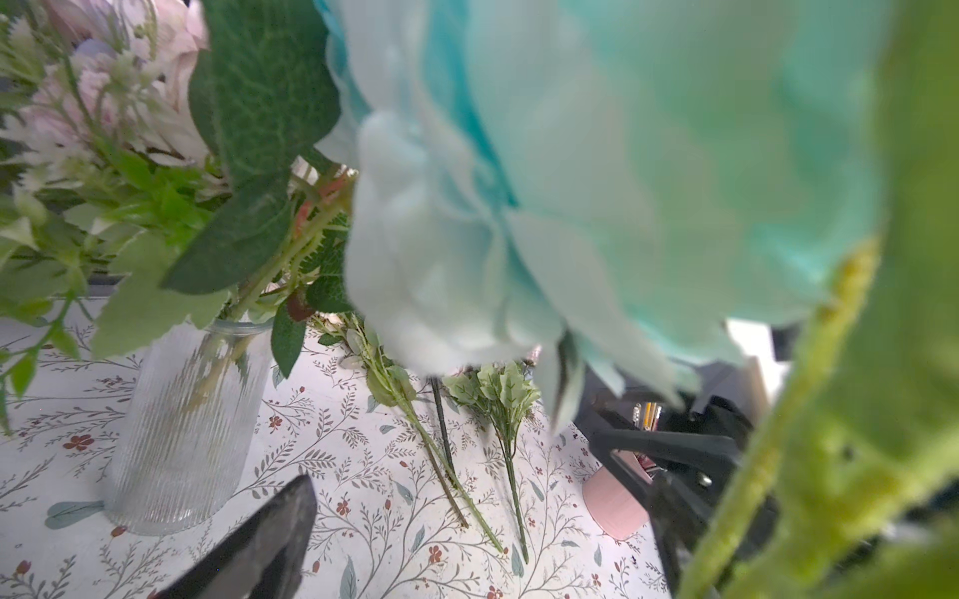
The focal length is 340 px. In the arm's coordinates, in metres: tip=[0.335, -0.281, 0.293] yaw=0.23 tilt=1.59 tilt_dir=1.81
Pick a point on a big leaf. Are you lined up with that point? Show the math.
Big leaf: at (251, 225)
Spot straight below the gripper: below the image
Gap right in the image ≈ -0.078 m
Gap up in the image ≈ 0.014 m
Image right, in the arm's axes = (cos(yaw), sin(yaw)) = (cos(0.23), sin(0.23)) = (0.974, 0.228)
Image up, in the arm's axes = (-sin(yaw), cos(yaw)) = (-0.228, 0.974)
Move = gap right × image right + gap up × image up = -0.078 × (0.974, 0.228) + 0.014 × (-0.228, 0.974) = (-0.079, -0.004) m
Goal = tip + move = (0.335, -0.281) + (-0.079, -0.004) = (0.256, -0.285) m
Distance to move = √((-0.079)² + (-0.004)²) = 0.079 m
Lined up (within 0.02 m)? 0.079 ≥ 0.02, so no
